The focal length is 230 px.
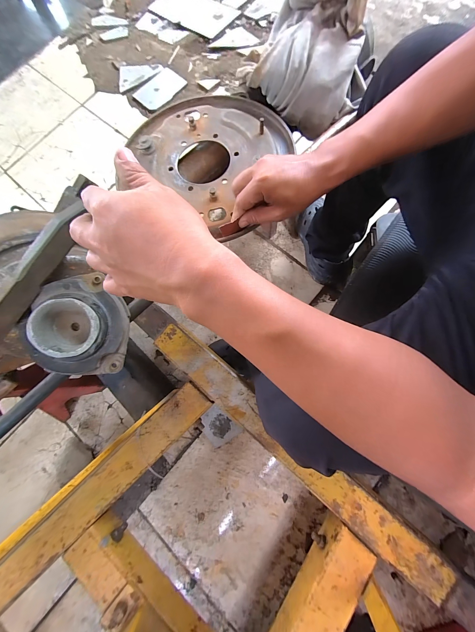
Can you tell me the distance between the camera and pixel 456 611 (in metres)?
0.37

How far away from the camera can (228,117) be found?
0.41 meters

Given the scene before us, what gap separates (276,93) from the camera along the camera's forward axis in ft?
1.32

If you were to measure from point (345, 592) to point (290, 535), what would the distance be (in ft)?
0.59

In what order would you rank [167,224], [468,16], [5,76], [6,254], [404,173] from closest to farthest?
[167,224] < [6,254] < [404,173] < [468,16] < [5,76]

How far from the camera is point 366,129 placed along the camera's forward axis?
25.2 cm

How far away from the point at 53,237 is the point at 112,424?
1.777 feet

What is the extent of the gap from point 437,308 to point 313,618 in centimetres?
52.9

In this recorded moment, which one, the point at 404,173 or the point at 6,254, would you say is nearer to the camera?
the point at 6,254

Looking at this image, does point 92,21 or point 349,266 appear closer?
point 349,266

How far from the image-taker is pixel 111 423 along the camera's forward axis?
639 millimetres

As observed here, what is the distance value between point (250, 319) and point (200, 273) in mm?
43

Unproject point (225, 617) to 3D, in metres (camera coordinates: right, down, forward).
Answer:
(-0.026, 0.668, 0.517)

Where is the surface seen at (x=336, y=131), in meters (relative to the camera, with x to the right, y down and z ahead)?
(0.173, -0.324, 0.411)

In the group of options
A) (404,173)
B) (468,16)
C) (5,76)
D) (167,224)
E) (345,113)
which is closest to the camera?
(167,224)

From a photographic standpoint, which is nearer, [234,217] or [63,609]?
[234,217]

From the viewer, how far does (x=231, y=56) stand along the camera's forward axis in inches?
35.99

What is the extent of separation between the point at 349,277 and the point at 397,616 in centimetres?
74.6

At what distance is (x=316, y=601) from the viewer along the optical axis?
15.37 inches

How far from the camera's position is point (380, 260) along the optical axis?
18.34 inches

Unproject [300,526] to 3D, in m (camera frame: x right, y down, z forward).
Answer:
(0.148, 0.496, 0.550)

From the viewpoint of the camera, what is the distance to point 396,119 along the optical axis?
239mm

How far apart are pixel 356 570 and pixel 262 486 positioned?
229 mm
